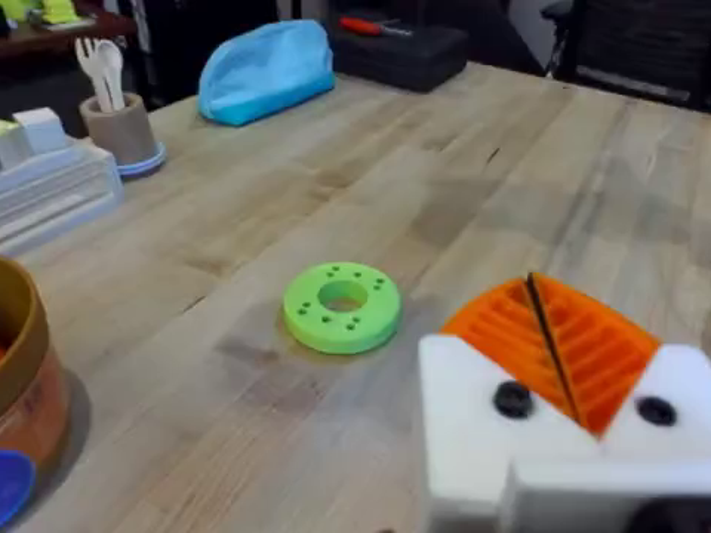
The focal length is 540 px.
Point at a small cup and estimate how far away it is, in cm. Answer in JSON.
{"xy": [119, 128], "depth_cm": 53.3}
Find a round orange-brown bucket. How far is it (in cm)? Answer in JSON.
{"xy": [6, 415], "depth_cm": 24.4}
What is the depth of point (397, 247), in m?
0.50
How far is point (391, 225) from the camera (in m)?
0.53
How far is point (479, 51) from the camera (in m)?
1.88
